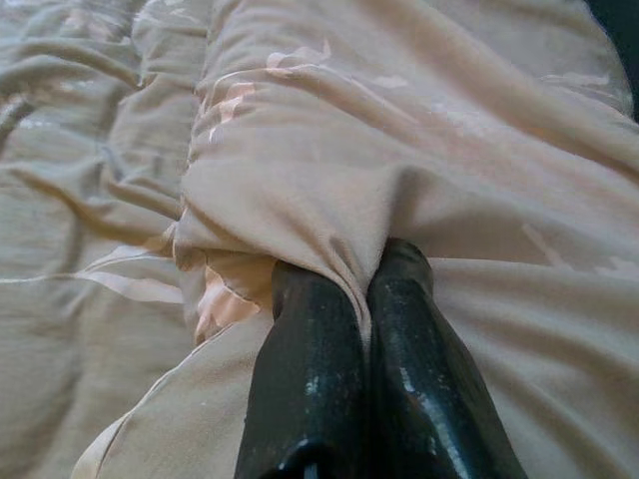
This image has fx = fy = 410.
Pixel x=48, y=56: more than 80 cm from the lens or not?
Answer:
No
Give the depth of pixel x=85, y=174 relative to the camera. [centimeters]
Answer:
Somewhere near 33.0 cm.
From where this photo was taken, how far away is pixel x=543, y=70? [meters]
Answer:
0.316 m.
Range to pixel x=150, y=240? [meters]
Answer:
It's roughly 0.316 m from the lens.
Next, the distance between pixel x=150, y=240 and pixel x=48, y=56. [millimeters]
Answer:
I get 214 mm.
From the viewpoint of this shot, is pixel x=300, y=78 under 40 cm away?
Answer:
Yes
